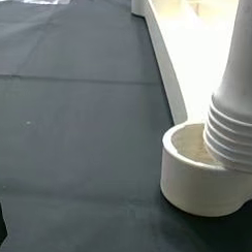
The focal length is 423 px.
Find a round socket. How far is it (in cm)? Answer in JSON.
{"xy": [206, 184], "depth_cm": 22.4}
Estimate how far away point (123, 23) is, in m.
0.610
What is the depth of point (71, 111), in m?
0.362
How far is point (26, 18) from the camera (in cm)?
62.0
